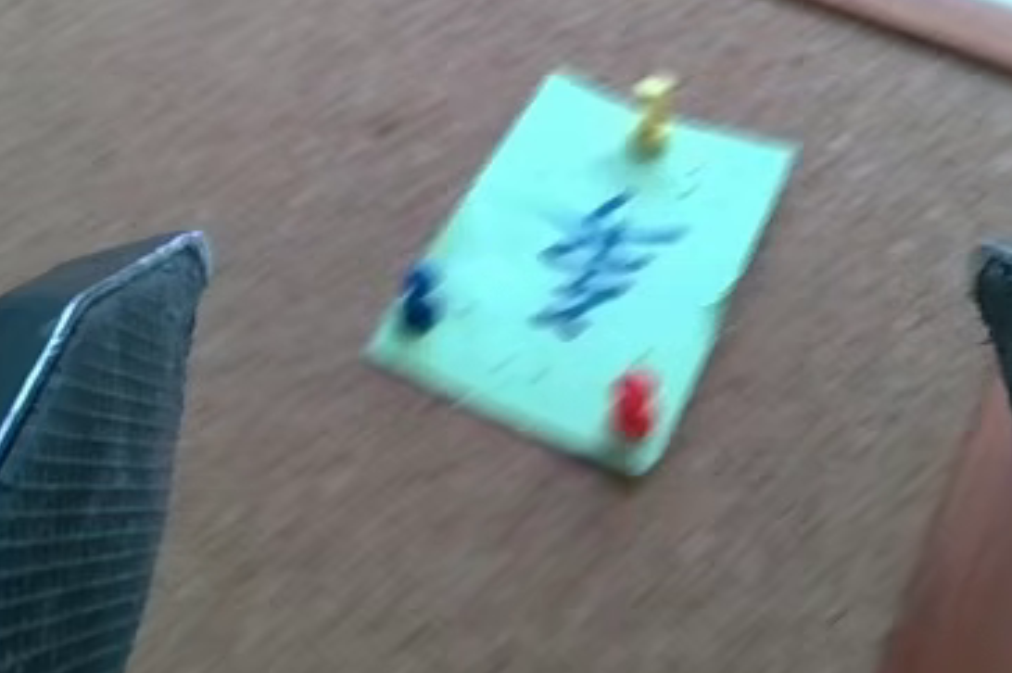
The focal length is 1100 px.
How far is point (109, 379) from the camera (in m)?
0.08
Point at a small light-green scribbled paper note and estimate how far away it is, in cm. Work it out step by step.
Pixel: (588, 262)
Endpoints: (462, 202), (721, 317)
Apparent size = √((721 − 462)² + (317 − 202)²) = 283 px
Real size ≈ 5.1 cm
Depth = focal length × real size ÷ apparent size = 1100 × 5.1 ÷ 283 = 19.8 cm
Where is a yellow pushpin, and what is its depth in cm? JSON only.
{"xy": [654, 90], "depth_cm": 21.7}
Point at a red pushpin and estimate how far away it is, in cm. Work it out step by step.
Pixel: (635, 387)
Endpoints: (635, 368), (635, 440)
Apparent size = 440 − 368 = 72 px
Real size ≈ 1.2 cm
Depth = focal length × real size ÷ apparent size = 1100 × 1.2 ÷ 72 = 18.3 cm
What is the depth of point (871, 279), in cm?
19.1
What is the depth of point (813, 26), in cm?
23.1
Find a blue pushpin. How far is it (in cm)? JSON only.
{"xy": [421, 307], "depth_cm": 19.3}
